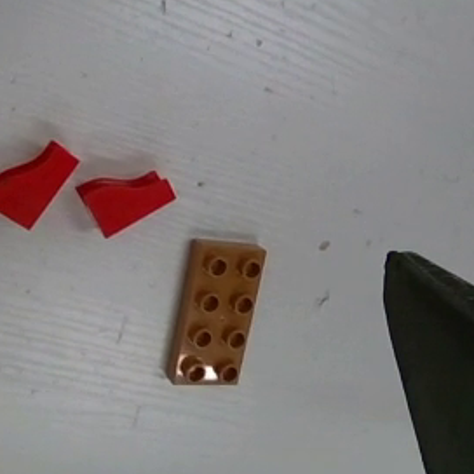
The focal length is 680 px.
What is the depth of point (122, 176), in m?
0.272
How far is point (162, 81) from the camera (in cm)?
26.9
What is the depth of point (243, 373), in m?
0.316
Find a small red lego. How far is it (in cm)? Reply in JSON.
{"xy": [21, 190], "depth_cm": 24.3}
